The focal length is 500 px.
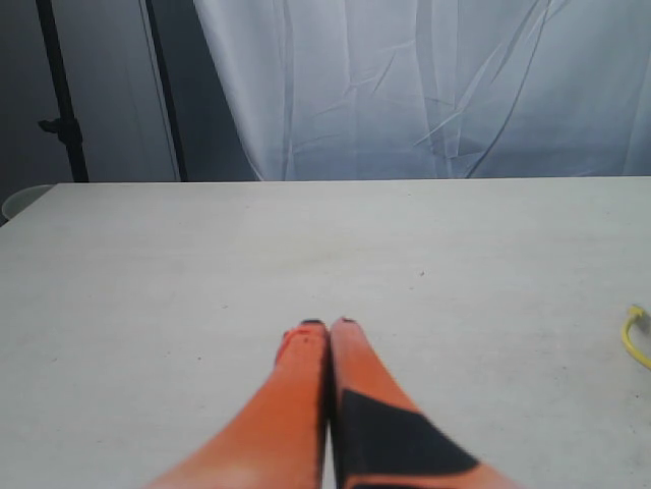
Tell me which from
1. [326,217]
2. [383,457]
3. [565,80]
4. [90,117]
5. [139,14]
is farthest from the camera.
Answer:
[90,117]

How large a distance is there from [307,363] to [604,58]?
0.734m

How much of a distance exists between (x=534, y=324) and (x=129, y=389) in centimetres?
32.1

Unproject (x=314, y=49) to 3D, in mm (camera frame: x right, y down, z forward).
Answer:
(-13, -237, 693)

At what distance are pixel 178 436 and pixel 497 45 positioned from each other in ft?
1.986

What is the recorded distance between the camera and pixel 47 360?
39.9 cm

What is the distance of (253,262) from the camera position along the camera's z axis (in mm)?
514

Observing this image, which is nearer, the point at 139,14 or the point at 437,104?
the point at 437,104

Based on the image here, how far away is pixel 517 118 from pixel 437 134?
111mm

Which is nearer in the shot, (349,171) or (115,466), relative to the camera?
(115,466)

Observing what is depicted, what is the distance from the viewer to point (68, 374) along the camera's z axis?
0.384m

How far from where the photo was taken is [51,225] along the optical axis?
0.600 meters

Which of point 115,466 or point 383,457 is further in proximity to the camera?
point 115,466

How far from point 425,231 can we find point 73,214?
429 millimetres

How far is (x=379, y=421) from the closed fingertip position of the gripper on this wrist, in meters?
0.045

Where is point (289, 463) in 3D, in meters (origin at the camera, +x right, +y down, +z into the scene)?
(-0.004, 0.030, 0.064)

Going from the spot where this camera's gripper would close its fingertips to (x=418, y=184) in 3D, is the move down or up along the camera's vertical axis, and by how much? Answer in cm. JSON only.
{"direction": "up", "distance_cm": 8.1}

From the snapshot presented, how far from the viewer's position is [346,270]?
495 millimetres

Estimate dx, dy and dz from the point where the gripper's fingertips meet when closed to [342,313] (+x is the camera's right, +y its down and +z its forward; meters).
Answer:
(0.014, 0.048, 0.317)

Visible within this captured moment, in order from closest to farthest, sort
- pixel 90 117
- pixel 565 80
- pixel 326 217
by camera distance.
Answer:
pixel 326 217, pixel 565 80, pixel 90 117

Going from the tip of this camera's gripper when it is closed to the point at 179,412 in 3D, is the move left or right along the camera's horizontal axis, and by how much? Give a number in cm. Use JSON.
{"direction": "left", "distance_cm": 10.2}

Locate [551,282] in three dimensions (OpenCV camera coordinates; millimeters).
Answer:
(211, 57, 467)

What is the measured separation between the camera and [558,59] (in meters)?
0.678

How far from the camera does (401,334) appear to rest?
41.1 centimetres

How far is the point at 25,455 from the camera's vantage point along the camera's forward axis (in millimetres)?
322

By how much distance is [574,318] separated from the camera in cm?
42.3

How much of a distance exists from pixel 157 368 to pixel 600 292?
0.383 m
